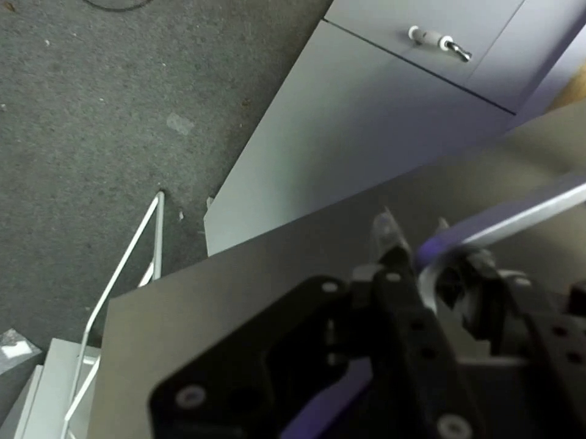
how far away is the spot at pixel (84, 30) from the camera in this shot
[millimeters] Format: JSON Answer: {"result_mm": 1117}
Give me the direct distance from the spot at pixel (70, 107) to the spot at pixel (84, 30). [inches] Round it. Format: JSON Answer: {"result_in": 8}
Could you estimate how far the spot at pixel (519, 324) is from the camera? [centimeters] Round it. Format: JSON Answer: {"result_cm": 10}
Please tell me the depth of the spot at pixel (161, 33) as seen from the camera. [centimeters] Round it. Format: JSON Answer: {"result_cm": 115}
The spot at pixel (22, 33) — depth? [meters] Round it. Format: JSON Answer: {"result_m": 1.10}
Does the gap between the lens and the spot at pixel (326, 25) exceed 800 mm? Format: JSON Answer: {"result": true}
